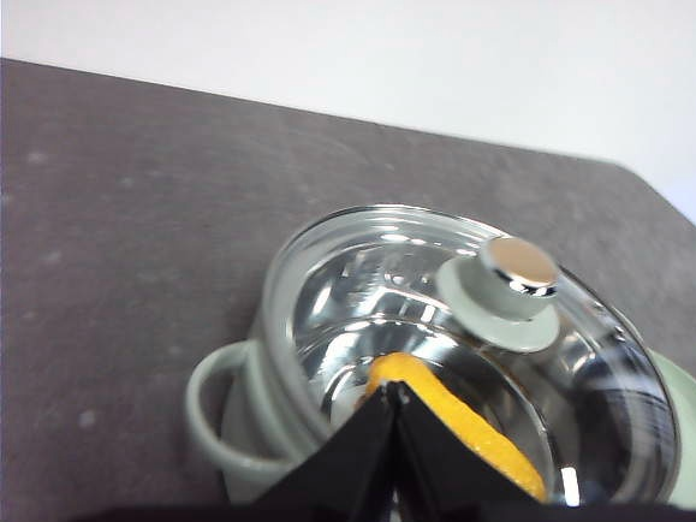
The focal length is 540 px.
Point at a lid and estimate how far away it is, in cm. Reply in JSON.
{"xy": [445, 289], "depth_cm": 28.3}
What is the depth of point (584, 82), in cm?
94.2
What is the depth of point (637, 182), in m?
1.052
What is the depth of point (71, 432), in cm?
33.1
